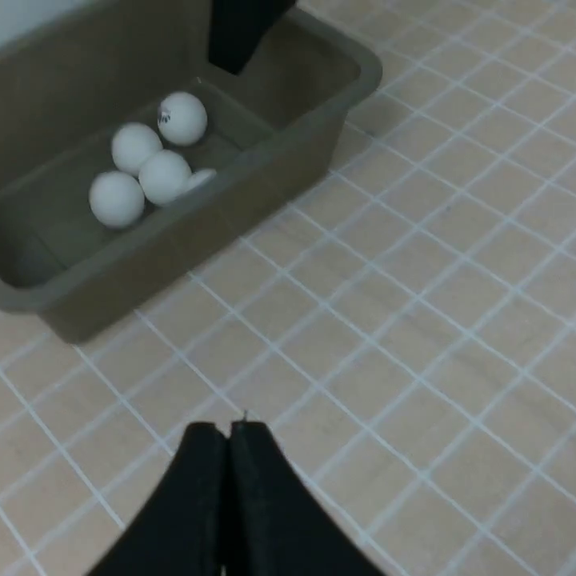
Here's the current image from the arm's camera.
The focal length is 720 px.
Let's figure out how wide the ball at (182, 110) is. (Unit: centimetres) 3.9
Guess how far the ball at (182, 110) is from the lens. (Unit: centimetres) 56.5
